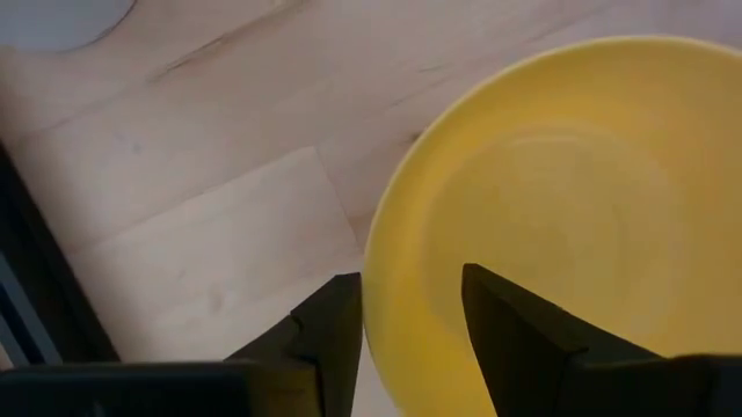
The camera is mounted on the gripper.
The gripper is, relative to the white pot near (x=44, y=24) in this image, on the right.
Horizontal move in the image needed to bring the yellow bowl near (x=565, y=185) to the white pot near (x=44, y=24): left.
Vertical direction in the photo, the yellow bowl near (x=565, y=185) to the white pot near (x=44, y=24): up.
